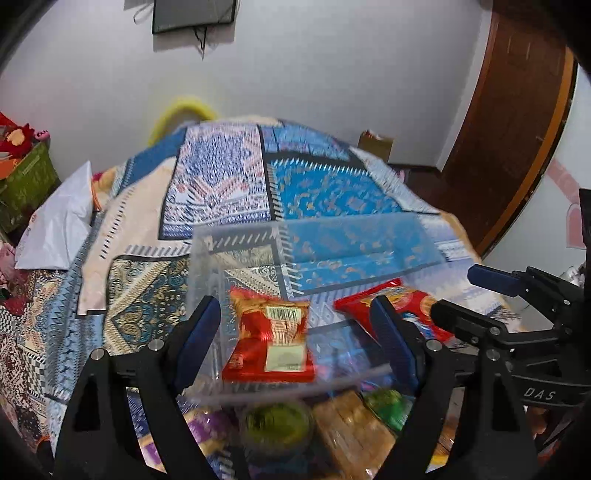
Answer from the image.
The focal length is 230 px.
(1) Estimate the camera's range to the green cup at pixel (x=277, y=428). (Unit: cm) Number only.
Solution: 12.8
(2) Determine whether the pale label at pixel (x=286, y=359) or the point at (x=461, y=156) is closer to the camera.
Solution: pale label at pixel (x=286, y=359)
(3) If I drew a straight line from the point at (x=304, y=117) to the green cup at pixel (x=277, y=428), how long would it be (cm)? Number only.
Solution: 139.1
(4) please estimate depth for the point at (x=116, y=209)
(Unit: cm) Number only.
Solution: 31.1
